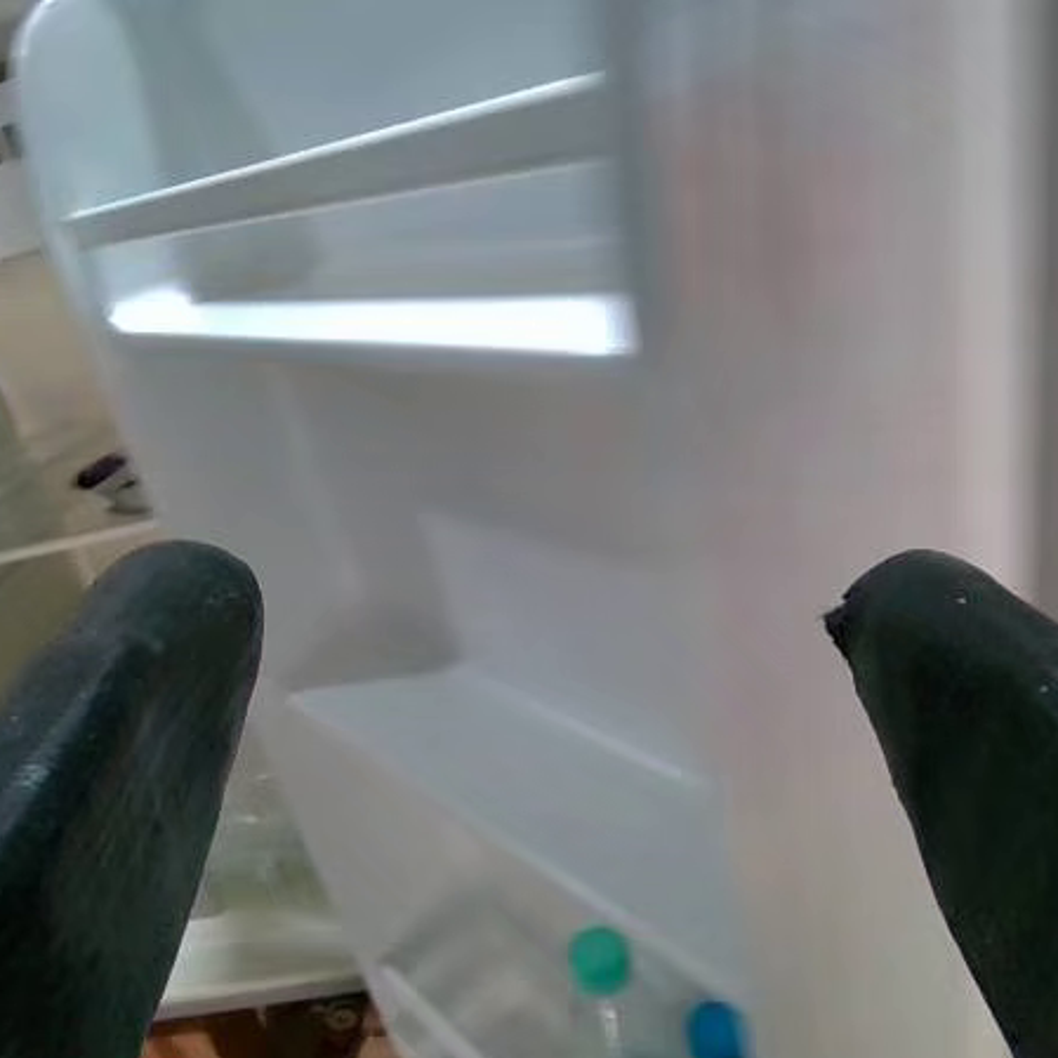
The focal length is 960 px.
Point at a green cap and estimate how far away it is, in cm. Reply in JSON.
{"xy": [599, 953], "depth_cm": 44.7}
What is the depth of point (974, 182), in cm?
16.7
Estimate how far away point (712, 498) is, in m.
0.18
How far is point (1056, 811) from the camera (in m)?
0.07
